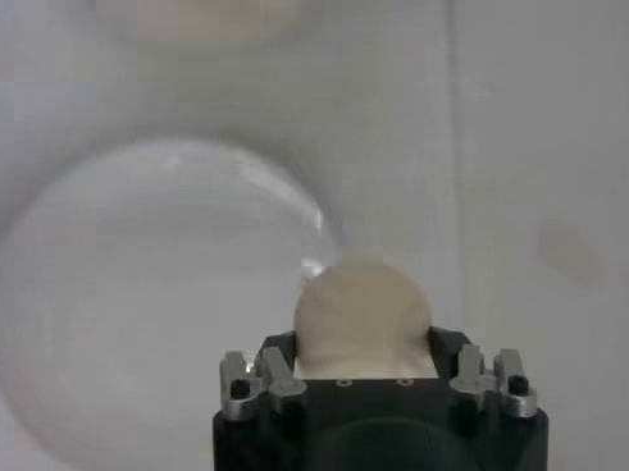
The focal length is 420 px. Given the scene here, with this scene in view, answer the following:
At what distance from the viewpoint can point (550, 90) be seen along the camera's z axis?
520 millimetres

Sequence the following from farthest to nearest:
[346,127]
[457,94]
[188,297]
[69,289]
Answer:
1. [457,94]
2. [346,127]
3. [188,297]
4. [69,289]

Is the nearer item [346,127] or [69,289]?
[69,289]

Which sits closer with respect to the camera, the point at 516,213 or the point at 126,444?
the point at 126,444

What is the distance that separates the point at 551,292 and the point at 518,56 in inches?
11.81

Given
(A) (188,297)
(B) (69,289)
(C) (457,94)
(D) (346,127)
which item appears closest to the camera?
(B) (69,289)

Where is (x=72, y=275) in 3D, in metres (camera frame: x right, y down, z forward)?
(-0.204, 0.034, 0.370)

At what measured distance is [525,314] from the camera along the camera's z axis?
501 mm

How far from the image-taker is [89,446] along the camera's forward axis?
0.369 meters

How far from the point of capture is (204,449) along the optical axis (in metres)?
0.407

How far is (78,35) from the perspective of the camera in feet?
1.266

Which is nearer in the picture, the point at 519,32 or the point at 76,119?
the point at 76,119

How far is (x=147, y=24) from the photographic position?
1.332 feet

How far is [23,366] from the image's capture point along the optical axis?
35.0cm

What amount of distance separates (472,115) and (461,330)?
0.276 metres

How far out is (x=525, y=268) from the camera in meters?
0.505

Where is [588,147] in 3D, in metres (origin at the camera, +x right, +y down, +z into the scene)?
(0.363, -0.116, 0.532)

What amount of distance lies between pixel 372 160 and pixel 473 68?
0.187m

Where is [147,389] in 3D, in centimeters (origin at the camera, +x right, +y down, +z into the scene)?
(-15.1, 14.1, 39.3)

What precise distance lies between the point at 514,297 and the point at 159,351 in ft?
1.325

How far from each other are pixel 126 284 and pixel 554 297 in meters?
0.486

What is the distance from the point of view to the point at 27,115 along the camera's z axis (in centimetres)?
37.1

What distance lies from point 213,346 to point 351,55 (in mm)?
350
